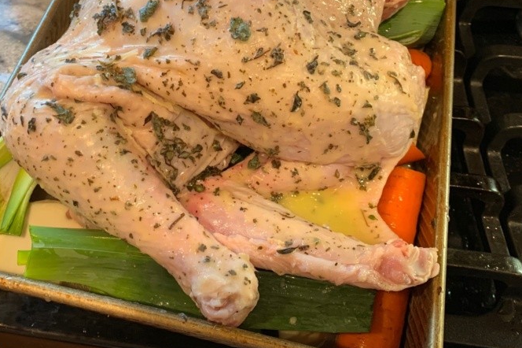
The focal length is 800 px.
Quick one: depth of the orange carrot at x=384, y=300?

53.1cm

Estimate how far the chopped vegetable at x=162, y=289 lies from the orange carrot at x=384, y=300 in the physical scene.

14.7cm

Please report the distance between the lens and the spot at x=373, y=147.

54.6cm

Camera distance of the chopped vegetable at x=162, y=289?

52.3cm

